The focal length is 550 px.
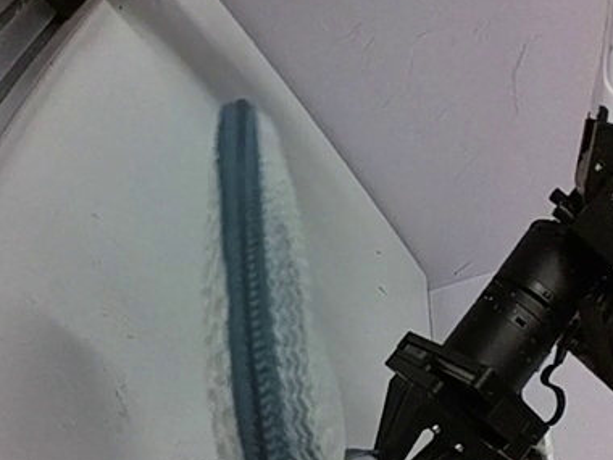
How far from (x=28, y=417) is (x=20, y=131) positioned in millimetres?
170

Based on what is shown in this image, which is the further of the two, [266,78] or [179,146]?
[266,78]

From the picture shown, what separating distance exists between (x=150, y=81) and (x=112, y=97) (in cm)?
6.1

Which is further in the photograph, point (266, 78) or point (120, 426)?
point (266, 78)

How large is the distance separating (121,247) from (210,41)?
0.299m

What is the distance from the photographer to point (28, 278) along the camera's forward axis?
0.920ft

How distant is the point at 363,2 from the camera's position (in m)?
0.627

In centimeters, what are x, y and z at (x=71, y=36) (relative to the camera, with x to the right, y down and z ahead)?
(-17.3, -14.7, 37.4)

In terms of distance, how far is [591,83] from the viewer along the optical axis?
683mm

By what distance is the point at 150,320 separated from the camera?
1.164 ft

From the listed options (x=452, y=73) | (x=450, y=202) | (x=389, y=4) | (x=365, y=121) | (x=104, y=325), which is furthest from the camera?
(x=450, y=202)

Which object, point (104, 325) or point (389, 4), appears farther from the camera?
point (389, 4)

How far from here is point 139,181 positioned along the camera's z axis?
0.395 meters

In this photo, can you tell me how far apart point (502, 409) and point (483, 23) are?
514 mm

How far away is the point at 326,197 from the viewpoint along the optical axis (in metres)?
0.689

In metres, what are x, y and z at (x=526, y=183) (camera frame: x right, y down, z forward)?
(0.345, -0.077, 0.827)

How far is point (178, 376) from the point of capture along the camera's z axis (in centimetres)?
35.8

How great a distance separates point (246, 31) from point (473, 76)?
0.299m

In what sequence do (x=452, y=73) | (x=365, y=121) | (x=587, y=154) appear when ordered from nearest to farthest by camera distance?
(x=587, y=154)
(x=452, y=73)
(x=365, y=121)

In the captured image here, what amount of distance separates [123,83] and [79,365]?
0.228 meters

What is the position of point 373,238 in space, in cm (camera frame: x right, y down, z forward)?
(9.6, 1.1, 79.2)

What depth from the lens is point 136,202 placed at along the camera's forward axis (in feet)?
1.253

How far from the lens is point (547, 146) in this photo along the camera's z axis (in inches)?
30.33
